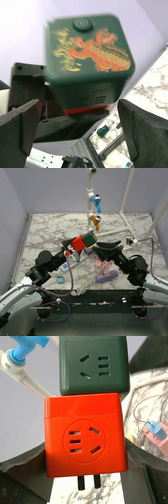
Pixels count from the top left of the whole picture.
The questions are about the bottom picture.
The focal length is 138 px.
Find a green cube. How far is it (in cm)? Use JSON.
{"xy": [94, 365], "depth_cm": 10.4}
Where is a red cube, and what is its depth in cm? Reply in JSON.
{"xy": [85, 435], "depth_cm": 9.8}
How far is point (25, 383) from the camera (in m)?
0.319
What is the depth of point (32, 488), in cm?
8.1
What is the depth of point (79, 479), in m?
0.112
